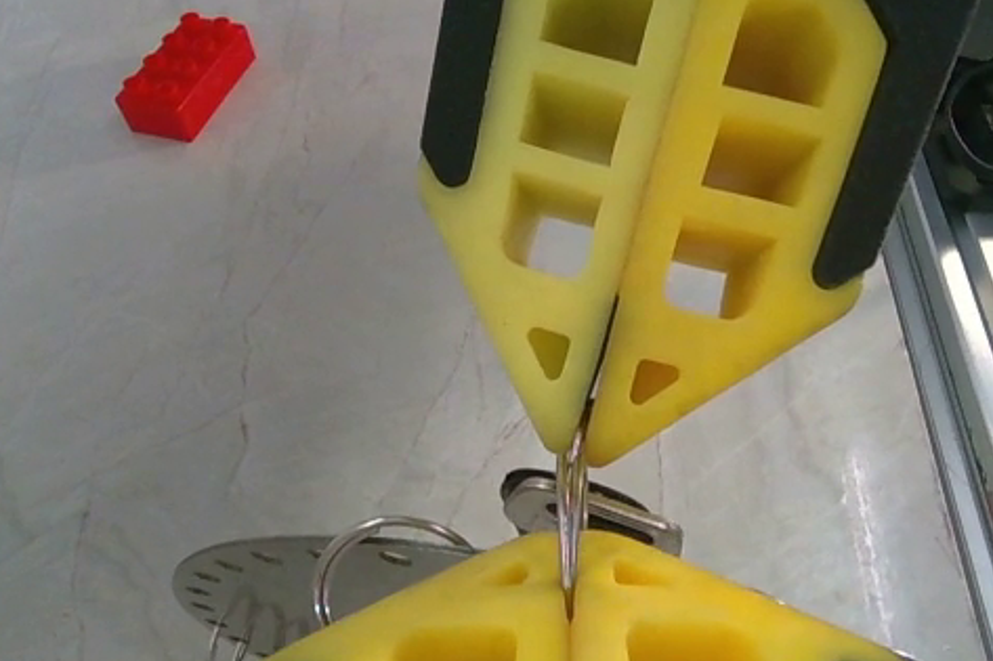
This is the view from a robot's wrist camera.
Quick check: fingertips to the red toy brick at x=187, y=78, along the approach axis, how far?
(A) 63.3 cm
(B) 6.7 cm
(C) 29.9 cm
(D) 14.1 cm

C

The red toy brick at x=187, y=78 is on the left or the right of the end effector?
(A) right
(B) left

B

